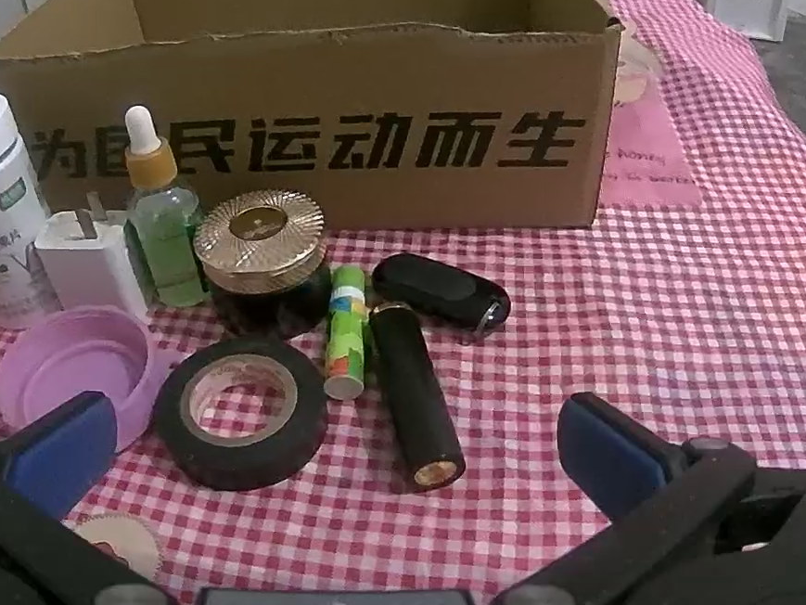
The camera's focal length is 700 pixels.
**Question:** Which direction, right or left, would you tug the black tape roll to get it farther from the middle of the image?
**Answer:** Left

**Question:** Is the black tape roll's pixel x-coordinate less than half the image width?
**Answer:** Yes

